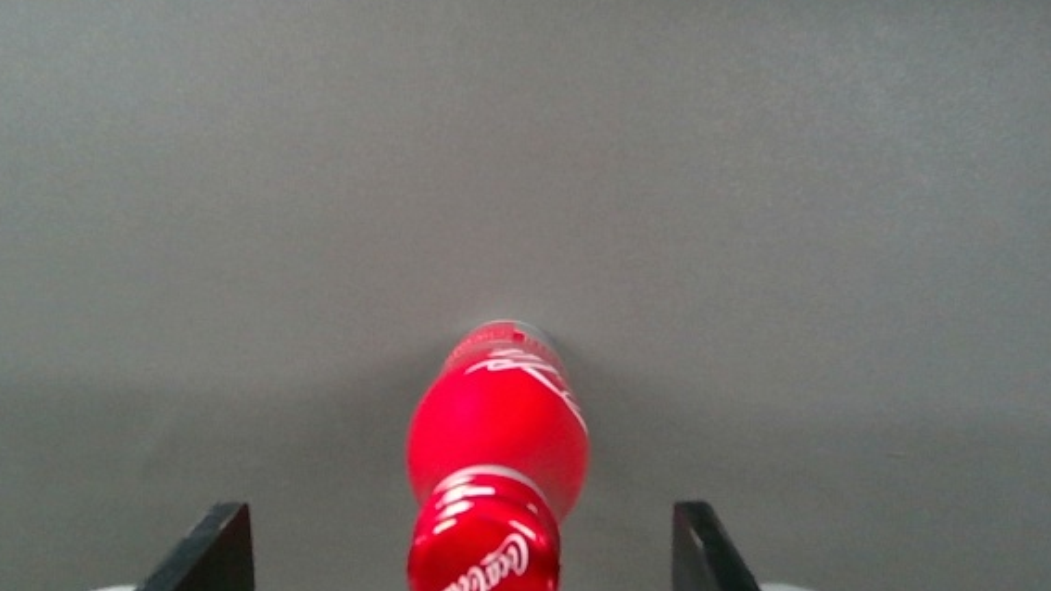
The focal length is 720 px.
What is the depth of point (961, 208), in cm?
31.1
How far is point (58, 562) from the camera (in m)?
0.317
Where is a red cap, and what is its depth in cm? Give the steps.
Position in the image: (484, 554)
Edge pixels: (410, 556), (558, 556)
Span in the image = 558 - 410 = 148 px
True span ≈ 3.0 cm
Distance from the camera = focal length * true span / span in the image = 720 * 3.0 / 148 = 14.6 cm
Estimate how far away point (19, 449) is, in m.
0.315
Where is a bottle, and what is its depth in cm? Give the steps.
Position in the image: (497, 430)
Edge pixels: (408, 475), (578, 490)
Span in the image = sqrt((578 - 408)^2 + (490 - 475)^2) = 171 px
True span ≈ 4.3 cm
Distance from the camera = focal length * true span / span in the image = 720 * 4.3 / 171 = 18.1 cm
